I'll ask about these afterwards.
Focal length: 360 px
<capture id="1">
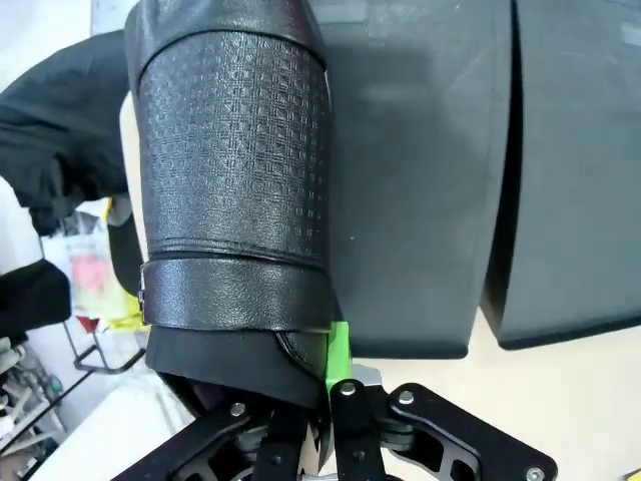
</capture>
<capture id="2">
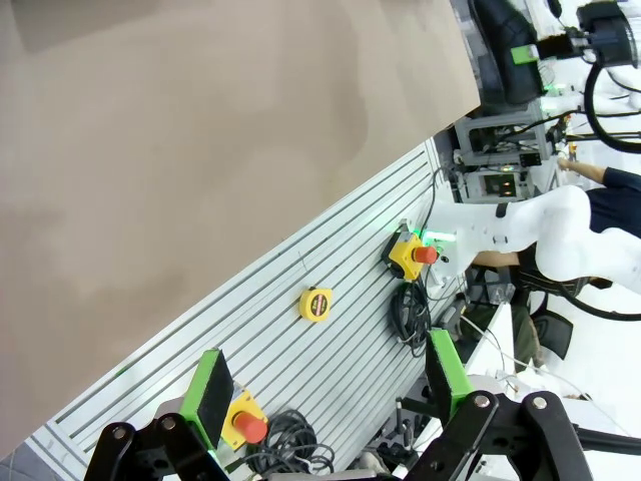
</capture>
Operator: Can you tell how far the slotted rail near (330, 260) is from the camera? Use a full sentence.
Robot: The depth at the slotted rail near (330, 260) is 68.2 cm.
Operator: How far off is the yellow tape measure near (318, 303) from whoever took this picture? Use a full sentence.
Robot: The camera is separated from the yellow tape measure near (318, 303) by 63.7 cm.
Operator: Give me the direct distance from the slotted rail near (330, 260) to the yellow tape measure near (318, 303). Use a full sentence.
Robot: In the real scene, the slotted rail near (330, 260) and the yellow tape measure near (318, 303) are separated by 9.0 cm, point to point.
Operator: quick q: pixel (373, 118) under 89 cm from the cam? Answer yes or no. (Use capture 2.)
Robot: Yes.
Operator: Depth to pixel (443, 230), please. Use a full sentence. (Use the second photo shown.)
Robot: Looking through the camera, pixel (443, 230) is about 83.4 cm away.
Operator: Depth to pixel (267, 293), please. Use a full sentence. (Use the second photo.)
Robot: The estimated depth of pixel (267, 293) from the camera is 58.7 cm.
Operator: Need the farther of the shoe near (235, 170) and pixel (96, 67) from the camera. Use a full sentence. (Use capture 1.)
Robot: Of the shoe near (235, 170) and pixel (96, 67), the camera is farther from pixel (96, 67).
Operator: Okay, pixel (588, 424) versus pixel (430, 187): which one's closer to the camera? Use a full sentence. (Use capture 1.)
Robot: Out of pixel (588, 424) and pixel (430, 187), closest to the camera is pixel (430, 187).
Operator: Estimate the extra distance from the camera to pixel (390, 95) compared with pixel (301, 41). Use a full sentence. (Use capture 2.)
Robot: Pixel (390, 95) sits deeper in the scene than pixel (301, 41), by 13.4 cm.
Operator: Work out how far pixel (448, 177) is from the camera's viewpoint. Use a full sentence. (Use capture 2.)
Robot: The estimated depth of pixel (448, 177) from the camera is 259.3 cm.
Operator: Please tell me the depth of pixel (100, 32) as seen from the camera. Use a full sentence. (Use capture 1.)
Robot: The photo places pixel (100, 32) at a depth of 113.2 cm.
